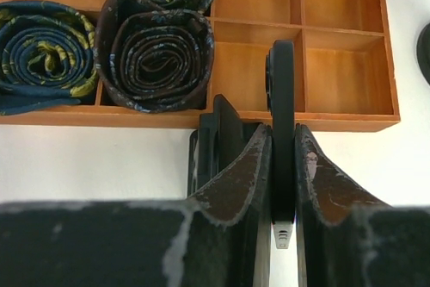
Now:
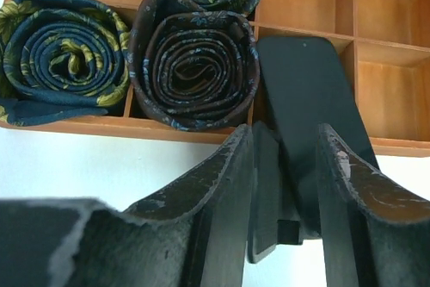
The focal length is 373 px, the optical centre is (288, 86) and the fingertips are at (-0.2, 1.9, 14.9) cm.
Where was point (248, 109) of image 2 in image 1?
[206, 93]
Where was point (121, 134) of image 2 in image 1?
[93, 120]
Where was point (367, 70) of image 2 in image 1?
[321, 56]
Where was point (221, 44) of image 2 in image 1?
[181, 38]
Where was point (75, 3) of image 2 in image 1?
[47, 9]
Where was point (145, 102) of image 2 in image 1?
[110, 89]
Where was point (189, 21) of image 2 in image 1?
[150, 19]
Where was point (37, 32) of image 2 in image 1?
[15, 36]
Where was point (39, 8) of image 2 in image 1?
[15, 15]
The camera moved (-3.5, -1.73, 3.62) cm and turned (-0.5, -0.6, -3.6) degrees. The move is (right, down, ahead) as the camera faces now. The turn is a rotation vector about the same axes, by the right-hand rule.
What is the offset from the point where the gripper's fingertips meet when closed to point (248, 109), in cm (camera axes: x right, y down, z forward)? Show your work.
In image 1: (206, 93)
Lens distortion: small
Without the rotation = (206, 93) rotated by (0.5, 0.6, 3.6) degrees = (210, 85)
Disparity in x = 210 − 248 = -38 px
Pixels from centre = 210 − 288 = -78 px
Depth = (focal length × move right − pixels from centre × move ahead) / disparity = (373 × (-3.5) − (-78) × 3.62) / (-38) = (-1305.5 − (-282.36)) / (-38) = -1023.14 / (-38) = 26.9 cm
Right of the camera = (x − centre x) × depth / focal length = (248 − 288) × 26.9 / 373 = -2.9 cm
Down from the camera = (y − centre y) × depth / focal length = (109 − 86) × 26.9 / 373 = 1.7 cm
From the fingertips = (right, down, depth) − fingertips = (-2.9, 1.7, 26.9) − (-0.2, 1.9, 14.9) = (-2.7, -0.2, 12.0) cm
If I closed now, would that point be between the fingertips? no
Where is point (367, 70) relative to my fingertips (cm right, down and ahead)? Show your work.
In image 1: (321, 56)
Lens distortion: small
Without the rotation = (321, 56) rotated by (0.5, 0.6, 3.6) degrees = (327, 55)
Disparity in x = 327 − 367 = -40 px
Pixels from centre = 327 − 288 = 39 px
Depth = (focal length × move right − pixels from centre × move ahead) / disparity = (373 × (-3.5) − 39 × 3.62) / (-40) = (-1305.5 − 141.18) / (-40) = -1446.68 / (-40) = 36.2 cm
Right of the camera = (x − centre x) × depth / focal length = (367 − 288) × 36.2 / 373 = 7.7 cm
Down from the camera = (y − centre y) × depth / focal length = (70 − 86) × 36.2 / 373 = -1.6 cm
From the fingertips = (right, down, depth) − fingertips = (7.7, -1.6, 36.2) − (-0.2, 1.9, 14.9) = (7.9, -3.5, 21.3) cm
If I closed now, would that point be between the fingertips? no
